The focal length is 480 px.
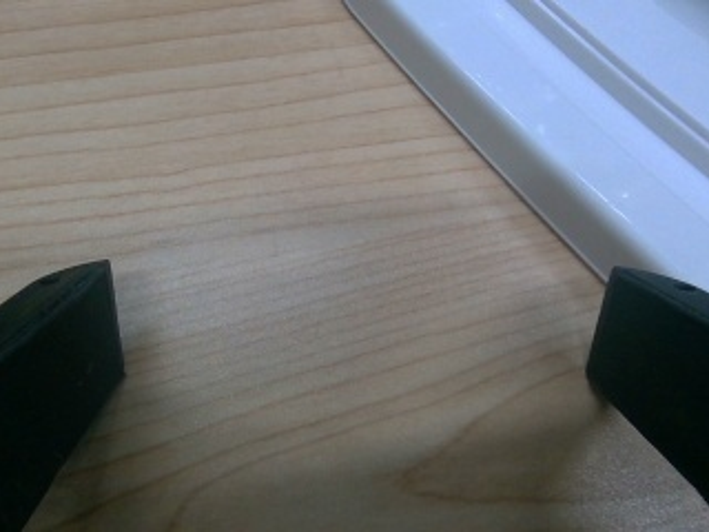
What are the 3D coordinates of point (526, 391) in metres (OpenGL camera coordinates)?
(0.035, -0.026, -0.102)

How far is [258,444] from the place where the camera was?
0.303ft

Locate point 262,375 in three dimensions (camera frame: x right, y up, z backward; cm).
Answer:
(-1.9, -2.3, -9.8)

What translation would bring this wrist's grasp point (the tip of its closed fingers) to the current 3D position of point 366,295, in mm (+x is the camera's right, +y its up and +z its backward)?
(3, 1, 6)

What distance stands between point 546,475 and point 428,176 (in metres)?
0.07

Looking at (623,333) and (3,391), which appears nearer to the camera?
(3,391)

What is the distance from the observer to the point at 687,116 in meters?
0.13

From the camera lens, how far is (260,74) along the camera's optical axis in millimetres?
131

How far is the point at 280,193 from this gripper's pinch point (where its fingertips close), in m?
0.03

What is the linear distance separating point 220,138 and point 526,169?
7.8 centimetres

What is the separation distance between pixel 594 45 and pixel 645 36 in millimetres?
16

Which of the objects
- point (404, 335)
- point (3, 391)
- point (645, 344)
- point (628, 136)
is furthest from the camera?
point (628, 136)

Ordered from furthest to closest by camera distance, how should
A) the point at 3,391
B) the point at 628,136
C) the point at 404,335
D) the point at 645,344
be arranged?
the point at 628,136, the point at 404,335, the point at 645,344, the point at 3,391

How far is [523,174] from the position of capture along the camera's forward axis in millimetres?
124

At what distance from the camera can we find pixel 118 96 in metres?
0.12

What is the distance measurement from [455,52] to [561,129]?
0.03m

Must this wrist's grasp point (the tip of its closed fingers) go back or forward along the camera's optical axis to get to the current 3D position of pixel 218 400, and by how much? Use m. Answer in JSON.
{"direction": "back", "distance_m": 0.019}

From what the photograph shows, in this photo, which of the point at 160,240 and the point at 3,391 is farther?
the point at 160,240

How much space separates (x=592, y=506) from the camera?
94 millimetres

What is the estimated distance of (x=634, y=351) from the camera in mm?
82

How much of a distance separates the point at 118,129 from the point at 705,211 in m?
0.15

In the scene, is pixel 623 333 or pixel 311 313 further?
pixel 311 313

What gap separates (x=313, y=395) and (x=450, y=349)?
0.03 m

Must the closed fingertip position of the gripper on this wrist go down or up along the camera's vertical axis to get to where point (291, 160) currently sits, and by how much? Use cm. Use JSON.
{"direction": "up", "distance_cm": 3.4}

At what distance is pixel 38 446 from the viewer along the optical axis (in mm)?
61

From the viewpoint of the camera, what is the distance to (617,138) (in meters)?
0.13

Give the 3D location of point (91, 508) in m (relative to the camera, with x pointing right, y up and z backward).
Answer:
(-0.049, -0.045, -0.085)
